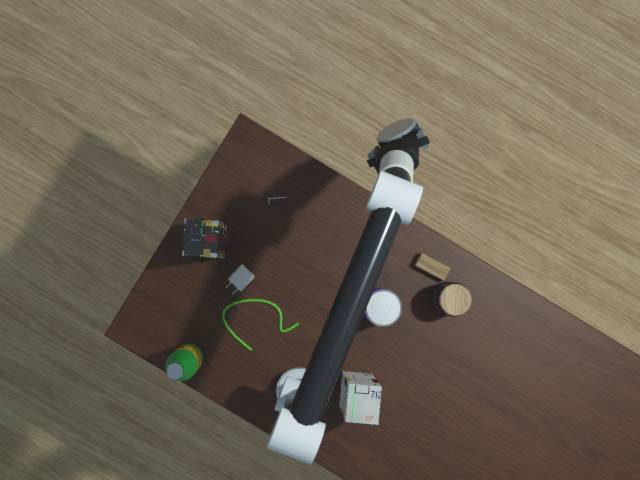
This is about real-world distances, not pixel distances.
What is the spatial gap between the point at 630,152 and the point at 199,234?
1.541 m

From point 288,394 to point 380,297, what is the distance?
0.266 metres

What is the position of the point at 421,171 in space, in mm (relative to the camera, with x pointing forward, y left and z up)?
(2704, -297, 200)

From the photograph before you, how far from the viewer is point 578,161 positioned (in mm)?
2720

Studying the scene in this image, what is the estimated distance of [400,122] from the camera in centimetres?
181.3

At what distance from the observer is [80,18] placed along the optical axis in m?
2.684

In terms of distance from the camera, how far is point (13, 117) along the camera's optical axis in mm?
2670

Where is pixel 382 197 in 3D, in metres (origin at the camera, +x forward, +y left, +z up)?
(1.527, -0.103, 0.070)

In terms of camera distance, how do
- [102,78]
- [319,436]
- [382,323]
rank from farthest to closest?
1. [102,78]
2. [382,323]
3. [319,436]

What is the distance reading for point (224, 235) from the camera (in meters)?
1.868

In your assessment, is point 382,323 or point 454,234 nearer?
point 382,323

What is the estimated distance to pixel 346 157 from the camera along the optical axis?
106.22 inches

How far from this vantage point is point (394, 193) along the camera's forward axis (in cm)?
152.7

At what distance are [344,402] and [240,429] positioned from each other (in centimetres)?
95.0

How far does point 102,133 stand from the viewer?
267.7 cm

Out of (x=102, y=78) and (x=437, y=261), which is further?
(x=102, y=78)

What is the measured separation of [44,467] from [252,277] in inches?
44.59

